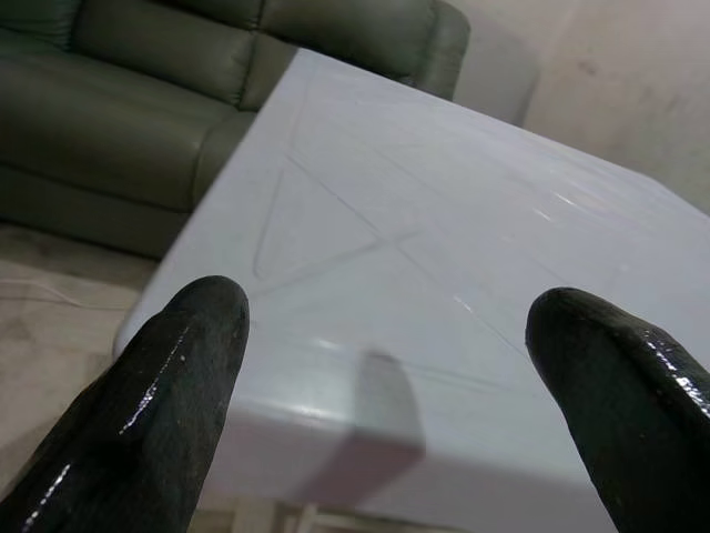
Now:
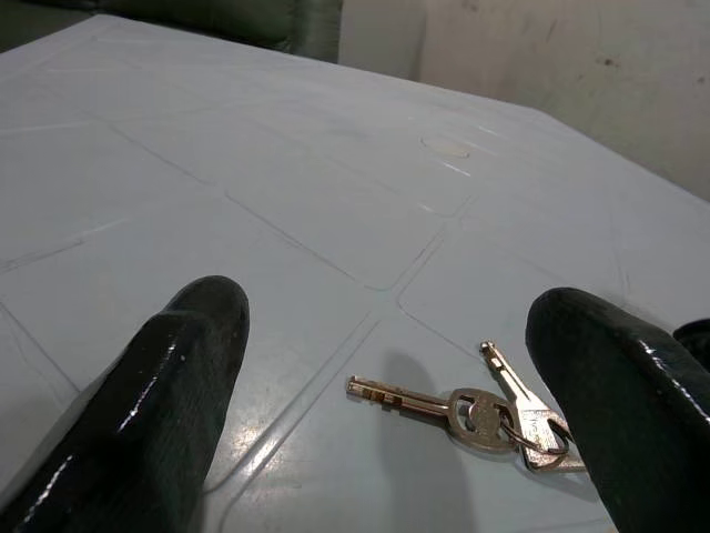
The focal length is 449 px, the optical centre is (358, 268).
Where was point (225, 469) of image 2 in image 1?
hidden
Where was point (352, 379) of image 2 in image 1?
hidden
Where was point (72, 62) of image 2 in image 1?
[309, 96]
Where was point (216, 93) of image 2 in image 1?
[412, 135]
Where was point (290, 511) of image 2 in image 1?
hidden
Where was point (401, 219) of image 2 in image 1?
[585, 265]
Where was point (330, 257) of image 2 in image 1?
hidden
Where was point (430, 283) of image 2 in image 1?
hidden
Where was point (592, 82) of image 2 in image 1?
[709, 160]
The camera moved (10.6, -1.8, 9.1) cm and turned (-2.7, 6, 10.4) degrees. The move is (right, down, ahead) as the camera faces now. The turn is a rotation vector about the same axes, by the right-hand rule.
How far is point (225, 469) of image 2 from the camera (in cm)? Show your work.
Same point in image 1: hidden, so can't triangulate
Depth by eye: about 10.9 cm
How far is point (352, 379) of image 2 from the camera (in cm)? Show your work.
Same point in image 1: hidden, so can't triangulate
Depth by eye: about 14.1 cm
